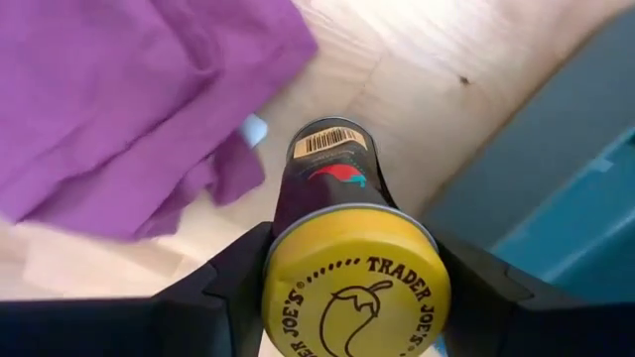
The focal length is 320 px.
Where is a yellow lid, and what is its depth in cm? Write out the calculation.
Position in the image: (355, 297)
Endpoints: (265, 282), (448, 282)
Span in the image = 448 - 265 = 183 px
Actual span ~ 4.3 cm
Depth = focal length * actual span / span in the image = 320 * 4.3 / 183 = 7.5 cm
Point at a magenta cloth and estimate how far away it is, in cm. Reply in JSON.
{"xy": [137, 77], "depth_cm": 15.0}
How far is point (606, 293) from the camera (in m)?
0.204
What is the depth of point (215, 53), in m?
0.148
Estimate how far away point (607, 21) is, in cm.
16.1
